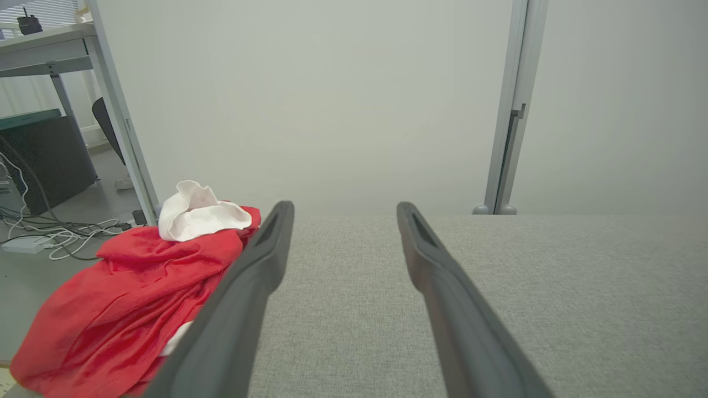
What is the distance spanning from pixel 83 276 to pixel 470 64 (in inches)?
28.51

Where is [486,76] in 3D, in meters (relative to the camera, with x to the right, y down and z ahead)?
(0.298, -0.263, 0.605)

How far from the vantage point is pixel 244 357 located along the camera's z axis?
0.203 ft

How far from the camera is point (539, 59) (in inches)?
22.80

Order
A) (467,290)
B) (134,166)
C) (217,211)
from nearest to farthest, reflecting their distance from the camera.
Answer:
(467,290), (217,211), (134,166)

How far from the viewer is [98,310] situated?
0.206 metres

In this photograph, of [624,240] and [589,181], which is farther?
[589,181]

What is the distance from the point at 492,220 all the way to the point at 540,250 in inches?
3.86

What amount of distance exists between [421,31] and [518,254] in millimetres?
500

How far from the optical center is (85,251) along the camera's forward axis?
1.067 metres

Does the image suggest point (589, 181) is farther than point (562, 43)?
Yes

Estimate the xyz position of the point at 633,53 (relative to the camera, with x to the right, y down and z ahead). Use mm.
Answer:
(600, -300, 549)

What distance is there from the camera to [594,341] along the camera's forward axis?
8.54 inches

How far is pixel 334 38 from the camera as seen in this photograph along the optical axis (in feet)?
1.993

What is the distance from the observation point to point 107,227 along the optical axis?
1.197 meters

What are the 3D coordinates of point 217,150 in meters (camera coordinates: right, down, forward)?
(-0.381, -0.119, 0.751)

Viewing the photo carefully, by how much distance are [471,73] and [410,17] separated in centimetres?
18.2

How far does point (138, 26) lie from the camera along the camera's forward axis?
638 mm

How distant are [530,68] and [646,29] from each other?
0.241 m

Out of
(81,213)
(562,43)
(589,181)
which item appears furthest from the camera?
(81,213)

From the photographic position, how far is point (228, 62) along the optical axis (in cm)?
65.2

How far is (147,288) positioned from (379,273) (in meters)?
0.224
